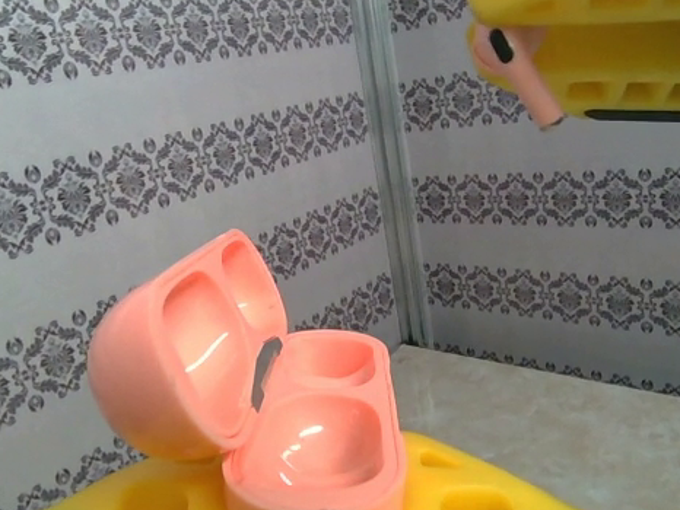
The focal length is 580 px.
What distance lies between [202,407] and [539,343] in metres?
0.80

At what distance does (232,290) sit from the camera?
9.6 centimetres

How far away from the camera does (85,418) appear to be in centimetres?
52.1

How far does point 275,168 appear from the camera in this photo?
2.261 feet

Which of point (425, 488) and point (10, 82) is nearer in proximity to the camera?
point (425, 488)

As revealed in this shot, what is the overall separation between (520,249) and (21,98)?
1.986ft

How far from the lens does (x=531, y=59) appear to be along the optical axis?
127mm

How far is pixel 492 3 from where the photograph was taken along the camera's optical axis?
11.9 cm

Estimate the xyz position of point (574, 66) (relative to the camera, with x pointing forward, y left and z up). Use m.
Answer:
(0.136, -0.055, 0.044)

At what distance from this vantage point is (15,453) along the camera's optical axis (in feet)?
1.55

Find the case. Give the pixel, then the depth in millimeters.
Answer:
(318, 462), 69 millimeters

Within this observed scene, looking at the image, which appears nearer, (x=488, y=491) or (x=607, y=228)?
(x=488, y=491)

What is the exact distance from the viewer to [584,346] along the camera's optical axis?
2.502 ft

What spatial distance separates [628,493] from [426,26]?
574mm

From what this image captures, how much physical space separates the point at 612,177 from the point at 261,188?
0.40 m

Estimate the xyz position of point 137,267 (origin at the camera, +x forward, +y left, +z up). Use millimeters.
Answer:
(556, 199, -12)

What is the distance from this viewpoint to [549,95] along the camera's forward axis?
0.427ft

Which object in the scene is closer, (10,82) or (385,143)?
(10,82)
